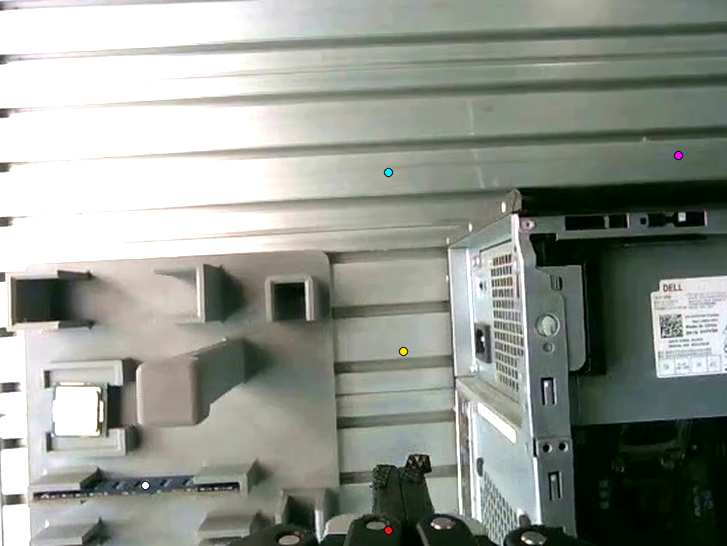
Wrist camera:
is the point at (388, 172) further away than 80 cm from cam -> no
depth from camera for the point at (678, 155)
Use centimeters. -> 39.2 cm
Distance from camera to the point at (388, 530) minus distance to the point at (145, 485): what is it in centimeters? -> -25.0 cm
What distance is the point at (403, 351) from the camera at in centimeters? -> 38.2 cm
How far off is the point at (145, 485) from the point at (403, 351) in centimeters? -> 20.1 cm
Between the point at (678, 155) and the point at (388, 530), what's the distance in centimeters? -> 39.5 cm
